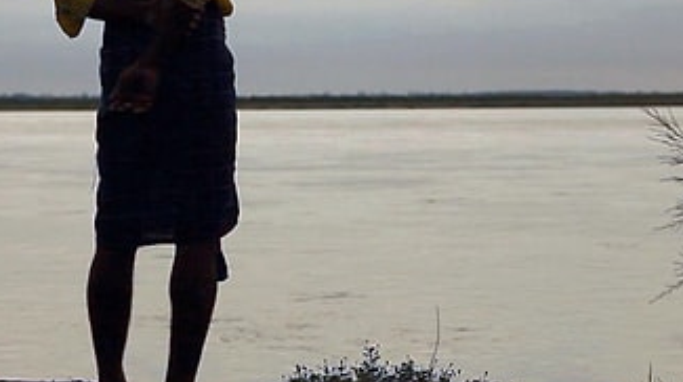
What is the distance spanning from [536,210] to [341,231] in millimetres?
3318

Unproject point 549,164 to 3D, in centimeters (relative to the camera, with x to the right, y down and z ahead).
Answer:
(383, -48, 3523)

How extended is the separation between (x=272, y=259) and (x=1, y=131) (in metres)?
60.4

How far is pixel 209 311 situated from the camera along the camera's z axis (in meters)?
5.89

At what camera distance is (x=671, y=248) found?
17.1 m

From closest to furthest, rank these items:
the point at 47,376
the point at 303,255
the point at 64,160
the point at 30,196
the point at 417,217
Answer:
the point at 47,376
the point at 303,255
the point at 417,217
the point at 30,196
the point at 64,160

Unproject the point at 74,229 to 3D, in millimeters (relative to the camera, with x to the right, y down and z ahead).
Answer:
(-2750, 398, 19976)

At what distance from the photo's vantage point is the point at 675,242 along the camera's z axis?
17.6 metres

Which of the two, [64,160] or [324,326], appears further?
[64,160]

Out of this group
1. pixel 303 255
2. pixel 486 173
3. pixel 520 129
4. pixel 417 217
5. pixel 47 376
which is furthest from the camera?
pixel 520 129

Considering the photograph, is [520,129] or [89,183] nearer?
[89,183]

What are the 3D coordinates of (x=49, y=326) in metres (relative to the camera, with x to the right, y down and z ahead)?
(-1.87, 0.86, 12.42)

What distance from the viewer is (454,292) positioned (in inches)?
540

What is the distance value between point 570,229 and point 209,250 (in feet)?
43.7

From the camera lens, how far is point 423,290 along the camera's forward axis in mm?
13857

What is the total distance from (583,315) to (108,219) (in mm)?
6921

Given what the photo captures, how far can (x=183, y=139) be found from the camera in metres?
5.76

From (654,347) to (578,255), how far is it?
5.26 metres

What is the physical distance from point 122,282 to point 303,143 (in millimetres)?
47023

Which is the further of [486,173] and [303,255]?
[486,173]

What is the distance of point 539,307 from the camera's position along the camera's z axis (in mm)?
12781

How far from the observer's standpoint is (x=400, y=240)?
18.0 metres

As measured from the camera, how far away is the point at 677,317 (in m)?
12.3
